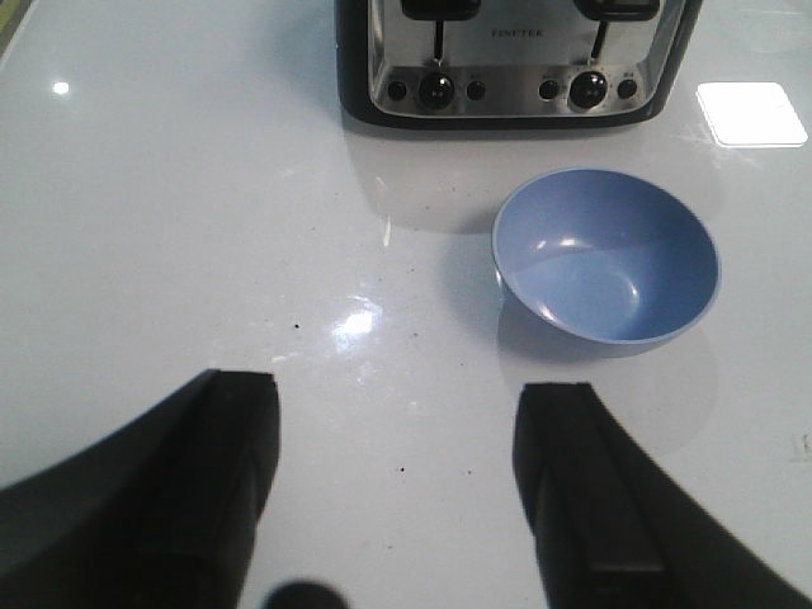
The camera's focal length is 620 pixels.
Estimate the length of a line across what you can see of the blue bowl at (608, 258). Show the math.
True span ≈ 13.3 cm
Edges: (494, 228), (717, 284)
Apparent span = √((717 − 494)² + (284 − 228)²) = 230 px
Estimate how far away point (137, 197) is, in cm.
47.6
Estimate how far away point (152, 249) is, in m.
0.446
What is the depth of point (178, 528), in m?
0.077
